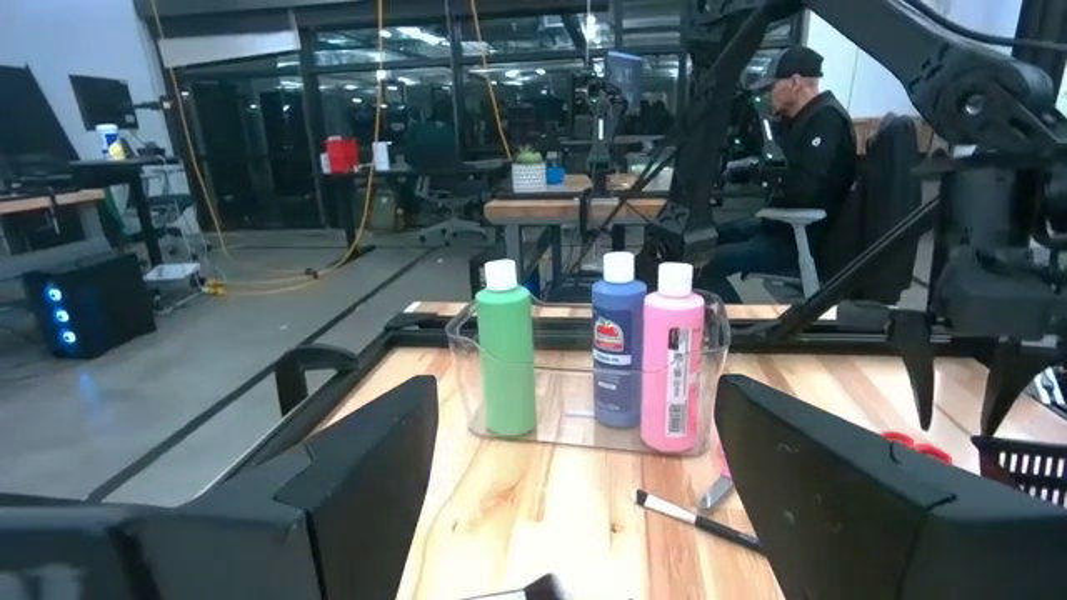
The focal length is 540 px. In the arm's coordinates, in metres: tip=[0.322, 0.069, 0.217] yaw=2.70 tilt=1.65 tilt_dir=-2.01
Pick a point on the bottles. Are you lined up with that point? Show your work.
Bottles: pixel (621, 340)
Spot straight below the gripper: below the picture
Offset right in the picture ≈ 0.055 m
Offset up in the picture ≈ 0.359 m
Picture right, in the arm's axes = (cos(yaw), sin(yaw)) = (cos(2.70), sin(2.70)) = (-0.904, 0.427)
Picture up, in the arm's axes = (-sin(yaw), cos(yaw)) = (-0.427, -0.904)
Move = offset right × picture right + offset up × picture up = 0.055 × (-0.904, 0.427) + 0.359 × (-0.427, -0.904) = (-0.203, -0.301) m
New position = tip + move = (0.322, 0.069) + (-0.203, -0.301) = (0.119, -0.232) m
Distance to move = √((-0.203)² + (-0.301)²) = 0.363 m
Lined up (within 0.02 m)? 0.363 ≥ 0.02, so no
